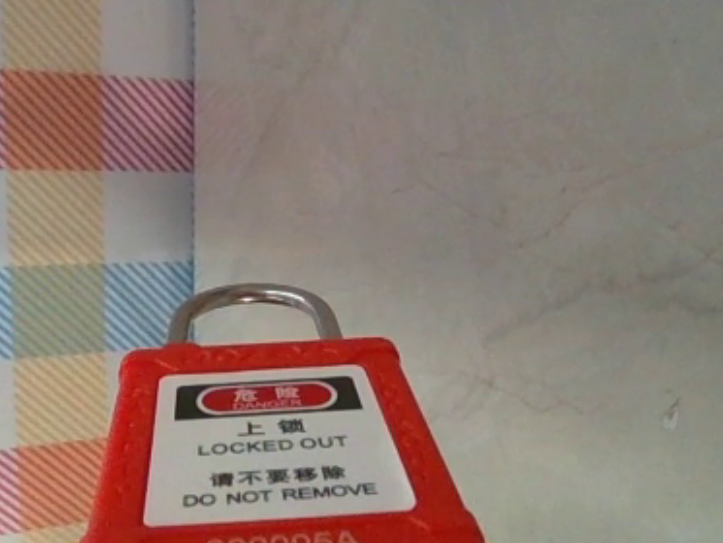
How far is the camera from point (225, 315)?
0.624 metres

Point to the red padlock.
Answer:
(276, 512)

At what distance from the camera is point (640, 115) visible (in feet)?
0.861

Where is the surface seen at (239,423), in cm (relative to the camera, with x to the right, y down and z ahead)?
(-1.5, 1.8, 8.9)

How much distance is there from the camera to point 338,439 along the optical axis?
0.087 meters

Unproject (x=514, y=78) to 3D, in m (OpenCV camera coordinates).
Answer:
(0.059, -0.076, 0.314)

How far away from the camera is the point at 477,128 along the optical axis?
1.099 ft

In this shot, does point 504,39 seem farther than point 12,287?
No

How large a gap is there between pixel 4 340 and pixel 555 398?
21.33 inches

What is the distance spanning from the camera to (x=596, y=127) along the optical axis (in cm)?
27.9

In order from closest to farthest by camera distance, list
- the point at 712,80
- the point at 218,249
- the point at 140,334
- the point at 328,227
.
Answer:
the point at 712,80 < the point at 328,227 < the point at 218,249 < the point at 140,334

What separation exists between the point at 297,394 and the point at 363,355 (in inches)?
0.50

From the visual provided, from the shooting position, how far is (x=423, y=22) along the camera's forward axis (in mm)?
367

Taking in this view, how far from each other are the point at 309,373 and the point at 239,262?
0.501m

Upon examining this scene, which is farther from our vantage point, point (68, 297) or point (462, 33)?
point (68, 297)

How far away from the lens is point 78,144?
26.69 inches

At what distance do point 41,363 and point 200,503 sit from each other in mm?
673

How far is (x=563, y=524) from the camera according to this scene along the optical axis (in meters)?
0.297
